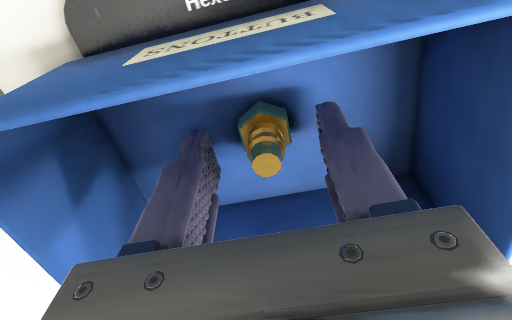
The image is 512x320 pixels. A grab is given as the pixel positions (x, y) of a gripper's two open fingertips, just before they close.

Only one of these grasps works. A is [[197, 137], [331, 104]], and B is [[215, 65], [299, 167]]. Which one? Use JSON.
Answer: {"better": "A", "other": "blocked"}

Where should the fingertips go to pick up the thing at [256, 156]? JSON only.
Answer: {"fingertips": [[219, 130], [311, 128]]}

